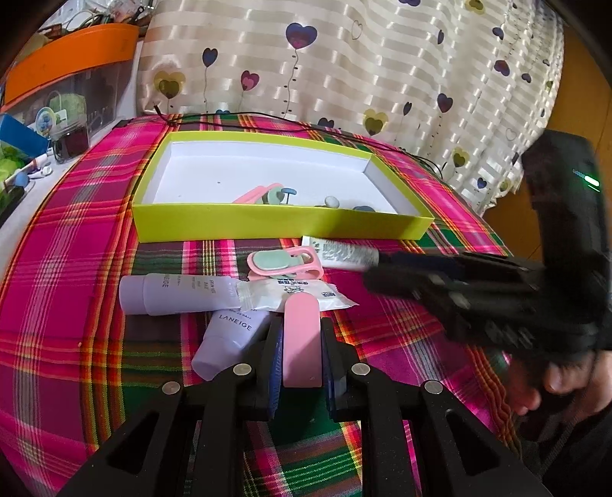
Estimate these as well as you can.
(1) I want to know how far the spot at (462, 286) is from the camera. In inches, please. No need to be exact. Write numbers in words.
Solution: four inches
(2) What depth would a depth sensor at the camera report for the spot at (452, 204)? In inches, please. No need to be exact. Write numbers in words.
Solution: sixteen inches
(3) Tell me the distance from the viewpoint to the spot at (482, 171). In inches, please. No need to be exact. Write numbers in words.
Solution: twenty-eight inches
